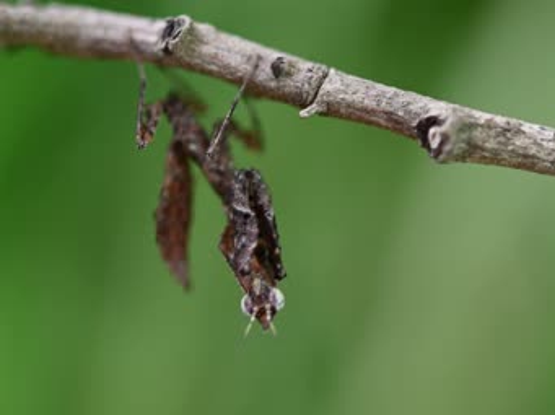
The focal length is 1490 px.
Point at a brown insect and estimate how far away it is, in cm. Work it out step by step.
Location: (233, 192)
Edge pixels: (139, 62), (272, 326)
Size in pixels = √((272 - 139)² + (326 - 62)²) = 296 px
True size ≈ 2.0 cm
Distance = focal length × true size / size in pixels = 1490 × 2.0 / 296 = 10.1 cm
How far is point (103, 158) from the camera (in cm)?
14.8
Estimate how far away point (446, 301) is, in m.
0.131
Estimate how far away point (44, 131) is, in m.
0.147
